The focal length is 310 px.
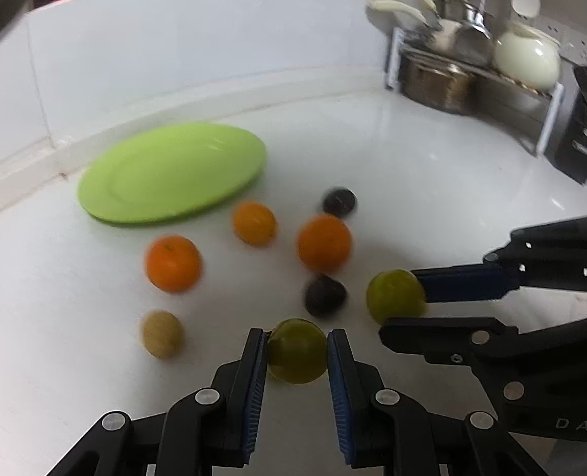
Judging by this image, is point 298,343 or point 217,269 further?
point 217,269

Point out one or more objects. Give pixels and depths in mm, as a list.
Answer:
- green fruit (296, 350): 118 mm
- white counter (428, 158): 397 mm
- green plate (171, 174): 325 mm

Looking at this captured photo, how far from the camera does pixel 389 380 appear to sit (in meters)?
0.165

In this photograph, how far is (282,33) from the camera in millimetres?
465

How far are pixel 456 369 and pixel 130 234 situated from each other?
279 mm

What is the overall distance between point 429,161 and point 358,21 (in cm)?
39.6

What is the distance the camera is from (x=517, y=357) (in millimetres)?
80

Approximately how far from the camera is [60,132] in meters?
0.323

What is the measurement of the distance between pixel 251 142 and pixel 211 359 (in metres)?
0.263

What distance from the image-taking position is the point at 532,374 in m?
0.073

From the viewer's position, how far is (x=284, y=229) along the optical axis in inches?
10.45

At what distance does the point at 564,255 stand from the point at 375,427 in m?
0.119

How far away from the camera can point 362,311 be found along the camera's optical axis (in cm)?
20.3

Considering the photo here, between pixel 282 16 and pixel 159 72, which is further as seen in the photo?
pixel 282 16

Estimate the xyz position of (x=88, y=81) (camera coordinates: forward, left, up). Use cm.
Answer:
(31.4, 27.1, 21.3)

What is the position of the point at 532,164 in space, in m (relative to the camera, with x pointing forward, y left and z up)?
(0.445, -0.440, 0.144)

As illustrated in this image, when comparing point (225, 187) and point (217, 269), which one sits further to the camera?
point (225, 187)

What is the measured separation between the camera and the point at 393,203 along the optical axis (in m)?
0.304
